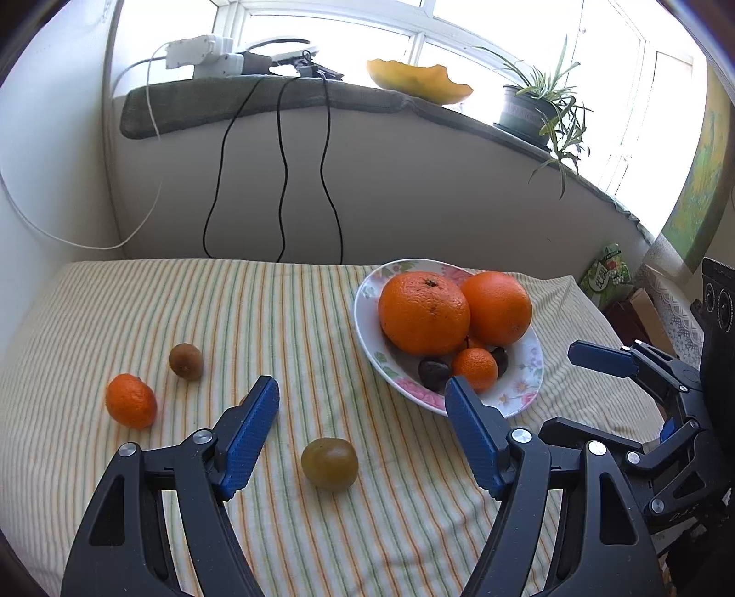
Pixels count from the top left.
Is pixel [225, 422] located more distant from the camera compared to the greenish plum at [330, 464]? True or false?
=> False
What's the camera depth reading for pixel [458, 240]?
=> Approximately 522 millimeters
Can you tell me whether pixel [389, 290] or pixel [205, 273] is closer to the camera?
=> Pixel [389, 290]
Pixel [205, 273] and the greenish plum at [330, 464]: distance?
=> Approximately 215 millimeters
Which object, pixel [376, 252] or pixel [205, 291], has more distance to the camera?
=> Pixel [376, 252]
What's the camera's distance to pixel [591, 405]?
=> Approximately 223 millimeters
